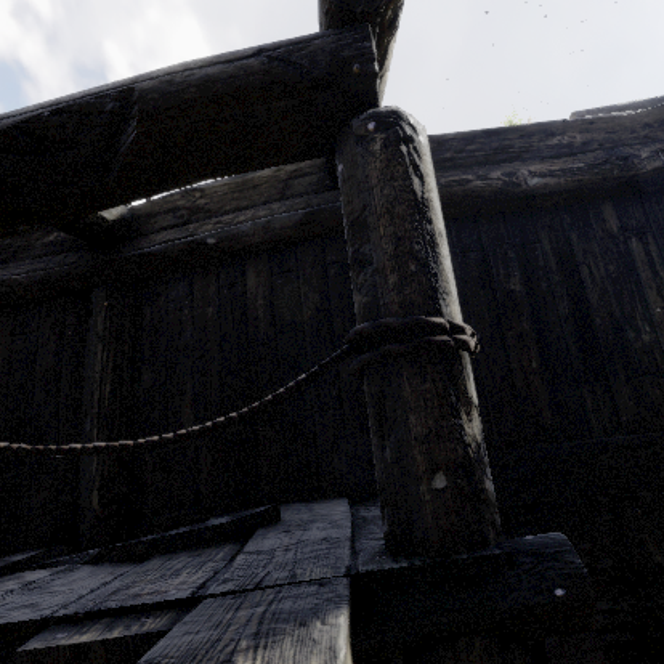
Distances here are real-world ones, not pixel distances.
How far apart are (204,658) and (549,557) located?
1.19 meters

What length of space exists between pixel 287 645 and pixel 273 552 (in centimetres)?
99

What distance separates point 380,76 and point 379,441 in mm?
2167

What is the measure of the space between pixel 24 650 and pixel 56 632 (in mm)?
114

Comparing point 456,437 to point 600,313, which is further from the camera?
point 600,313

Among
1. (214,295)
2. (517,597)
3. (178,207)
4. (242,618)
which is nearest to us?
(242,618)

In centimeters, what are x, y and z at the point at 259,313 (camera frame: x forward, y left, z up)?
(438, 62, 15)

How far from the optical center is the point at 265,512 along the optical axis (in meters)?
2.69

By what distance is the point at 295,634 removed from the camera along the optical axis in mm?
1205

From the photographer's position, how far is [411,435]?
1.84 m

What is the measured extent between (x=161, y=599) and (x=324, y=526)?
96 centimetres

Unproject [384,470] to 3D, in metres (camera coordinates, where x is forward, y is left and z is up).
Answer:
(1.89, -0.20, -0.52)

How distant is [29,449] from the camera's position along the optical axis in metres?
2.07

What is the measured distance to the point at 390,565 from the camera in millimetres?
1661

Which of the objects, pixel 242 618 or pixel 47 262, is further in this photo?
pixel 47 262

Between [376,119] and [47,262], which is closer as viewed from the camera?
[376,119]

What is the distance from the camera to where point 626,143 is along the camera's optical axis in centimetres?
471

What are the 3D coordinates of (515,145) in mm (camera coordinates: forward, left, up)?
(4784, -1652, 1668)

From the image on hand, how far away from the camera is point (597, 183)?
453cm

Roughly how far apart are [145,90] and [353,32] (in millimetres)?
935

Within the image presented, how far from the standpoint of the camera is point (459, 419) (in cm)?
185

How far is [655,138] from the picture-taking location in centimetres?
470

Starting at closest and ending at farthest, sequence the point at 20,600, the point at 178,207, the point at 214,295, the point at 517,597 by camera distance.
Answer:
1. the point at 517,597
2. the point at 20,600
3. the point at 214,295
4. the point at 178,207
